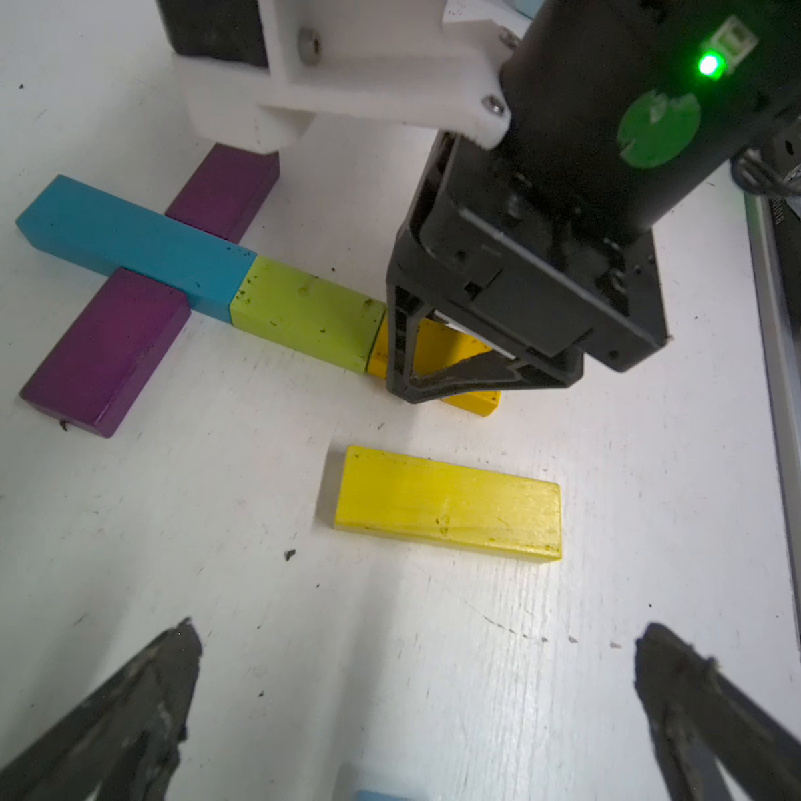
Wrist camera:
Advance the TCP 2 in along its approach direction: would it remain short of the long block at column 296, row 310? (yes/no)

Yes

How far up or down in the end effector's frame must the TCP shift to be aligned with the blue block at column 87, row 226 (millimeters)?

62 mm up

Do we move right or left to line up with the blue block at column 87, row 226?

Left

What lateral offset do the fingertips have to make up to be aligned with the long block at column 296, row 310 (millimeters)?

51 mm left

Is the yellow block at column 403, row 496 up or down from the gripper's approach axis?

Down

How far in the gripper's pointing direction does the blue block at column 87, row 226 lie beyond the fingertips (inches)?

5.3 in

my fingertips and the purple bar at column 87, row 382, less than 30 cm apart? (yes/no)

Yes

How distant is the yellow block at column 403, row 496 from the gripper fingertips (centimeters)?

7.9 cm

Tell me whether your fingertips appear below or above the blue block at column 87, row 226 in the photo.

Below

